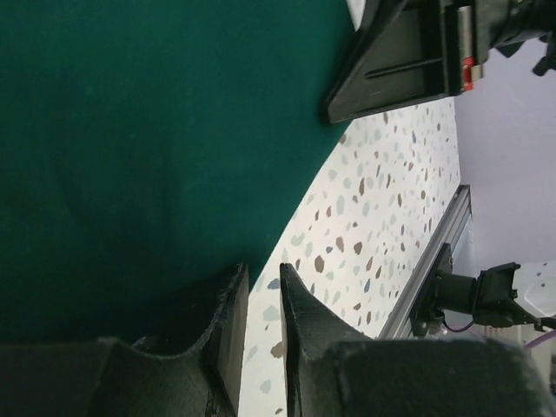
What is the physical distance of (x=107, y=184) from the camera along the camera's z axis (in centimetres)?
11.9

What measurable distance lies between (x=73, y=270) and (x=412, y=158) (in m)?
0.481

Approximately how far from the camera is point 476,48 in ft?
0.662

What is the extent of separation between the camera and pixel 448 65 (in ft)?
0.677

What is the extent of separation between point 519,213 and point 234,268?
2.646 feet

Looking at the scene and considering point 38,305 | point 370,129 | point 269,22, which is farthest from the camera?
point 370,129

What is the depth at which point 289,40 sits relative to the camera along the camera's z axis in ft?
0.602

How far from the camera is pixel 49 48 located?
0.348ft

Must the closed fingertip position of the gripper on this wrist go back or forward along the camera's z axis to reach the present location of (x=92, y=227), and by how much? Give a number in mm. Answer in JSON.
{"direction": "back", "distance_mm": 31}

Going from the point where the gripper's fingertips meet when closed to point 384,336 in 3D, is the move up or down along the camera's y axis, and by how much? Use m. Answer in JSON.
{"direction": "down", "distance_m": 0.147}

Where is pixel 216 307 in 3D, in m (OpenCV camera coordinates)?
(-0.019, 0.027, 0.094)

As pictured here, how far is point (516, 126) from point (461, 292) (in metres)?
0.355

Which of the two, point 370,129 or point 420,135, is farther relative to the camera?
point 420,135

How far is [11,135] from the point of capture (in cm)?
10.0

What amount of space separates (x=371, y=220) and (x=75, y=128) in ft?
1.139

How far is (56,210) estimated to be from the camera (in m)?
0.109

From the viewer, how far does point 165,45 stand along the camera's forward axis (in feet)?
0.443

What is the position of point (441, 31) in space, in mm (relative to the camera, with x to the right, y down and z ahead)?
(95, -107, 200)

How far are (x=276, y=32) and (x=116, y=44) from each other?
8.7cm

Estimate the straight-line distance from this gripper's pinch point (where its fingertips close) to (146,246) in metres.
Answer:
0.049

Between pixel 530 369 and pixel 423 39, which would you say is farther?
pixel 423 39

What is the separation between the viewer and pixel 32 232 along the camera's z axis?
10.6cm

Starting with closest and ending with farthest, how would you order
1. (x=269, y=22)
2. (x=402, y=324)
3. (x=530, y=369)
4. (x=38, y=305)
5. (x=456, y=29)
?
(x=530, y=369)
(x=38, y=305)
(x=269, y=22)
(x=456, y=29)
(x=402, y=324)

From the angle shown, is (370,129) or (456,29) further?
(370,129)

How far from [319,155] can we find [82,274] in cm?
14.8

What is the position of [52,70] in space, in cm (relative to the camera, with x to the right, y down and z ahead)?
(-7.3, -4.5, 10.6)

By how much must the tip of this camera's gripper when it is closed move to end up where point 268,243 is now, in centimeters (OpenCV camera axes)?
(0.0, -0.8, 2.9)
